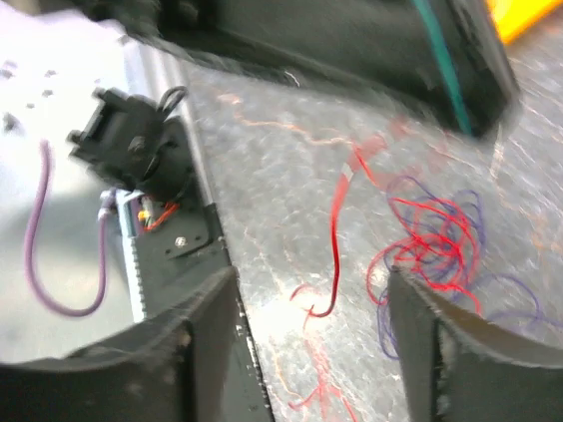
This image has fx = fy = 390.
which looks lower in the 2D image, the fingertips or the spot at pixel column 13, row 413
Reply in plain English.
In the 2D image, the spot at pixel column 13, row 413 appears lower than the fingertips.
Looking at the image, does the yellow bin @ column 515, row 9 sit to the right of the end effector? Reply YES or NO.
YES
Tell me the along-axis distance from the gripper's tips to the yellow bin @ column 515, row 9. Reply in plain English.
Along the gripper's pointing direction, the yellow bin @ column 515, row 9 lies ahead of the fingertips by 0.355 meters.
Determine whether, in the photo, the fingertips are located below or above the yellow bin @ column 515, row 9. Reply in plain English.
In the photo, the fingertips are below the yellow bin @ column 515, row 9.
